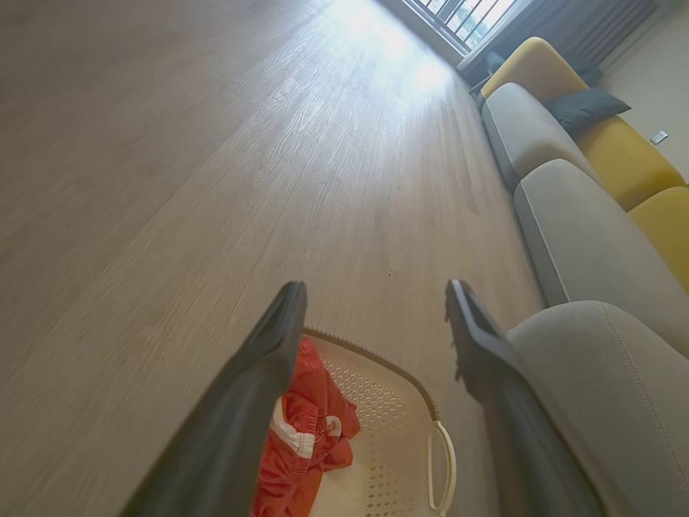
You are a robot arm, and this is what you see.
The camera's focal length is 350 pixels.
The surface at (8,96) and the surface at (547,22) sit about 3.8 meters from each other.
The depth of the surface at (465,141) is 2.0 meters.
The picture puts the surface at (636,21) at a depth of 2.6 meters.
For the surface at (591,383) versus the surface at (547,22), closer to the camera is the surface at (591,383).
